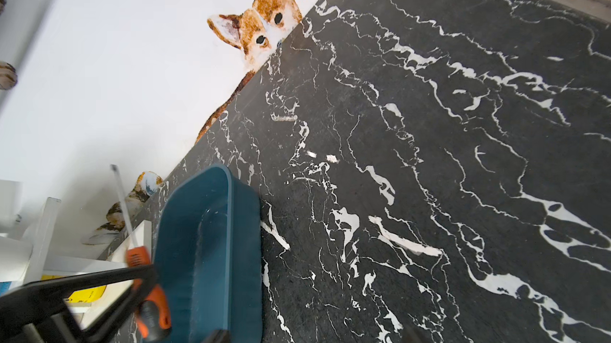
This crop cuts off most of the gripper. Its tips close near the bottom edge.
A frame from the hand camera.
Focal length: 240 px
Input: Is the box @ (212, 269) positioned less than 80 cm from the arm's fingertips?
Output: yes
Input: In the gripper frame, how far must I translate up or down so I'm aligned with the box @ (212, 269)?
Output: 16.1 cm down
